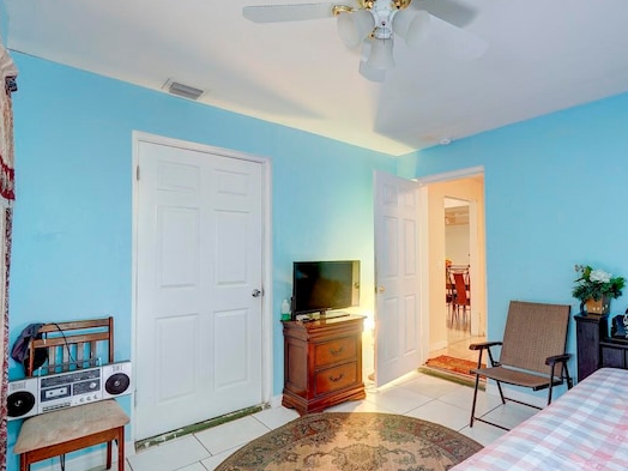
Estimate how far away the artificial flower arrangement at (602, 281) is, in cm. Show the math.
Opposite edges: (573, 284), (626, 283)
Real size ≈ 37.5 cm
Apparent size = sqrt((626 - 573)^2 + (284 - 283)^2) = 53 px
Focal length ≈ 370 px
Depth = focal length * real size / apparent size = 370 * 37.5 / 53 = 261.8 cm
